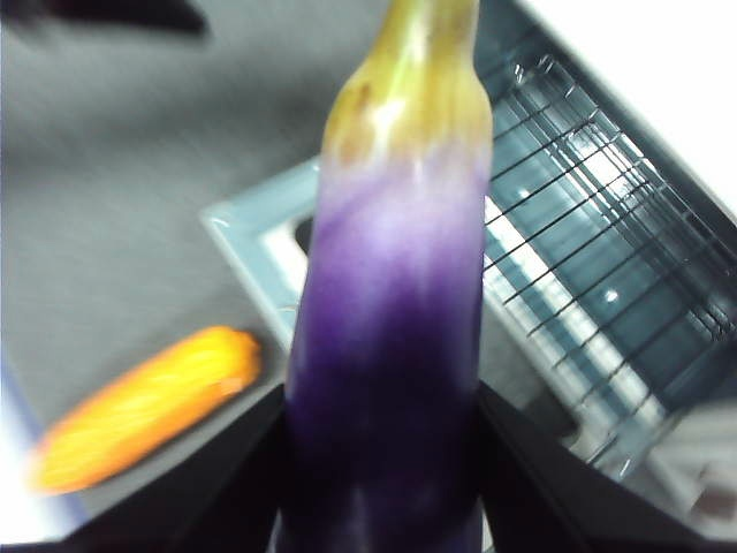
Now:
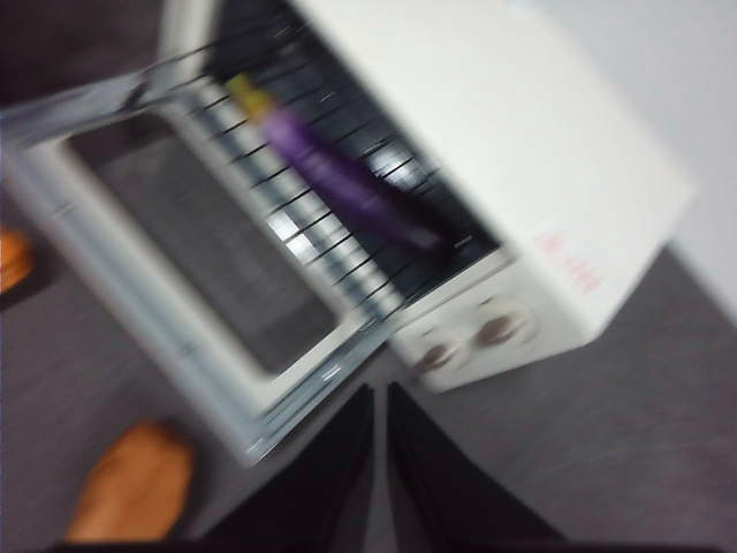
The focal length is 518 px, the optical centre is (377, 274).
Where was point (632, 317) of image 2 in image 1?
out of view
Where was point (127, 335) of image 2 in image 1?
hidden
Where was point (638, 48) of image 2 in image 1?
out of view
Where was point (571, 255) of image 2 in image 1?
out of view
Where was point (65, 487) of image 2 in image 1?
out of view
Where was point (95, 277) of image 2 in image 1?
hidden
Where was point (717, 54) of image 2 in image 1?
out of view
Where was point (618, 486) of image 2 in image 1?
out of view
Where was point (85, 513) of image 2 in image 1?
out of view
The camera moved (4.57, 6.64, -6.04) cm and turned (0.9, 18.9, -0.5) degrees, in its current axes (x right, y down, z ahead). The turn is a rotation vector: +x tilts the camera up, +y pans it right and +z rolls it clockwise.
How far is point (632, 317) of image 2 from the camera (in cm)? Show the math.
In image 1: out of view, so can't triangulate
Depth: about 63.3 cm
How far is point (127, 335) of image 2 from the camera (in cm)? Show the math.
In image 1: hidden, so can't triangulate
Depth: about 37.7 cm
